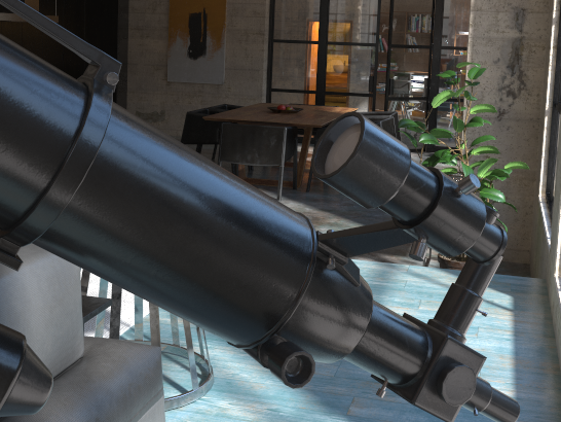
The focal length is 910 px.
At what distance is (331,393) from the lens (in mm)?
3215

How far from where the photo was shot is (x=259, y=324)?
577 mm

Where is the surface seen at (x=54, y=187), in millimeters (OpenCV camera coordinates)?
(-122, -13, 490)

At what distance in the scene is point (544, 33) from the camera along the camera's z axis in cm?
676

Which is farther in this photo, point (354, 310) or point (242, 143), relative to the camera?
point (242, 143)

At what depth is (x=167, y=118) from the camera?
563 inches

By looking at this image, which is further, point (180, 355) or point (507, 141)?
point (507, 141)

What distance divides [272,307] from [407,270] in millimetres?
4413

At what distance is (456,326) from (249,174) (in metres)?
10.2

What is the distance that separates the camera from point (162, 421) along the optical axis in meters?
2.56

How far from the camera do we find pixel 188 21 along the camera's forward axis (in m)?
13.9

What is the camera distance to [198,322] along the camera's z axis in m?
0.58

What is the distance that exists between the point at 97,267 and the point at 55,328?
1707mm

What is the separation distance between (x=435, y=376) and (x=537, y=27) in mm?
6527

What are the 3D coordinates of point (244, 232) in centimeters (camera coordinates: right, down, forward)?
(-2, 1, 55)

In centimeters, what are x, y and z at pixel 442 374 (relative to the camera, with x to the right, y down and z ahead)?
(11, 11, 66)

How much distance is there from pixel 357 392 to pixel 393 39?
10.3 meters

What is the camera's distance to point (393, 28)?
1293cm

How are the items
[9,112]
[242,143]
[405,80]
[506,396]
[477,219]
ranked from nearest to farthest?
[9,112]
[477,219]
[506,396]
[242,143]
[405,80]

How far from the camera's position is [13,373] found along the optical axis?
1.73 ft

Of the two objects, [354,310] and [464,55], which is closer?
[354,310]

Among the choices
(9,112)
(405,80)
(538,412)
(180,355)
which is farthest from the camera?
(405,80)

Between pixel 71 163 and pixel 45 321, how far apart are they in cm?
171
